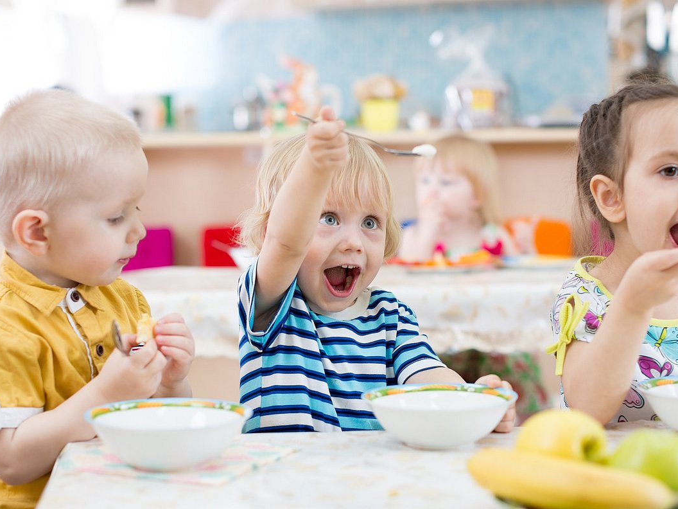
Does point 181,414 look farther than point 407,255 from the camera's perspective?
No

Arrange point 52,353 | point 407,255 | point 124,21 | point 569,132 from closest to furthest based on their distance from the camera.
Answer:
point 52,353 < point 407,255 < point 569,132 < point 124,21

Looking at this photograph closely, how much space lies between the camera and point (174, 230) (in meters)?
4.16

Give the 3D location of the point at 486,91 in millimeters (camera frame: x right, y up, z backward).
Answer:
(657, 723, -3719)

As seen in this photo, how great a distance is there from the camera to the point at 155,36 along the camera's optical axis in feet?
14.1

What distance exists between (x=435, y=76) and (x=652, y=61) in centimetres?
114

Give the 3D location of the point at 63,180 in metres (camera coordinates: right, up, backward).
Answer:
(-0.30, 0.08, -0.94)

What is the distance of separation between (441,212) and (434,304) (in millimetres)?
875

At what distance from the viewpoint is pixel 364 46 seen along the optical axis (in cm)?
413

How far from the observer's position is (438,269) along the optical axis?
7.28 feet

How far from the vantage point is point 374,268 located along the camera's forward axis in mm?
1117

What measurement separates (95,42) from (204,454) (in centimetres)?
398

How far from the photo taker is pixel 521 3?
13.1 feet

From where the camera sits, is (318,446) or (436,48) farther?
(436,48)

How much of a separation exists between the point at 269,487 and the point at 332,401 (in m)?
0.43

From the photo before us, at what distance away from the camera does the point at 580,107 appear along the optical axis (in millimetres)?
3752

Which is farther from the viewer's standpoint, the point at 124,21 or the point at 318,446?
the point at 124,21

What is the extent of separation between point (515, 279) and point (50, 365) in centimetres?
138

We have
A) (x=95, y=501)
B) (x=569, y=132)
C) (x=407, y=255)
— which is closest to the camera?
(x=95, y=501)

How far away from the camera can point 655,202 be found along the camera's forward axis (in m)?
1.04

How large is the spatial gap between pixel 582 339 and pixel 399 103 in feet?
10.2

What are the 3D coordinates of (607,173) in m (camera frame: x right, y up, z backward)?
(0.37, 0.11, -1.13)

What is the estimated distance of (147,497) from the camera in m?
0.66
